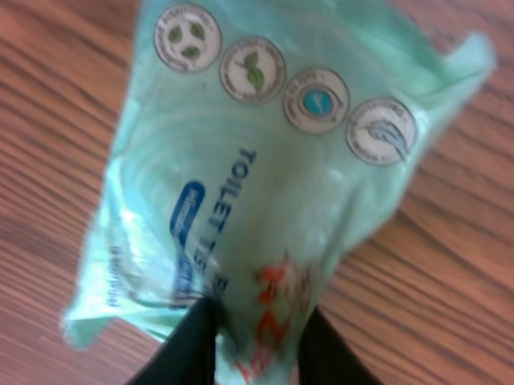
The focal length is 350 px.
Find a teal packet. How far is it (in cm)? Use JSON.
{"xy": [296, 96], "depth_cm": 8.4}
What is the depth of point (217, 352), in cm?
9.1
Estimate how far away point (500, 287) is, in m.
0.115
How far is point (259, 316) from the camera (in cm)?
8.7
